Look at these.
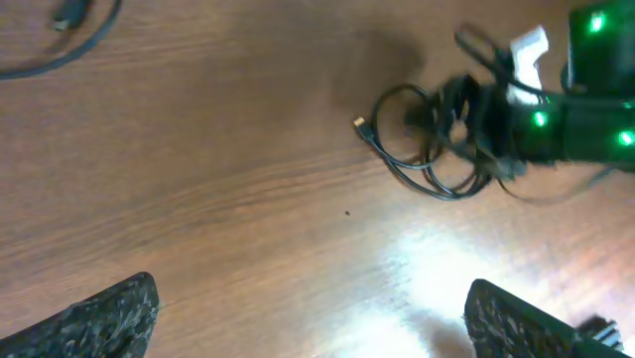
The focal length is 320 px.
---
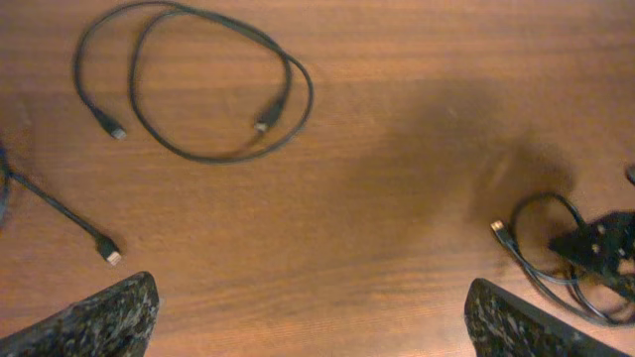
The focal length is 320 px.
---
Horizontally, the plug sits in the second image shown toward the left.
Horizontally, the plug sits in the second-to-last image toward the left.
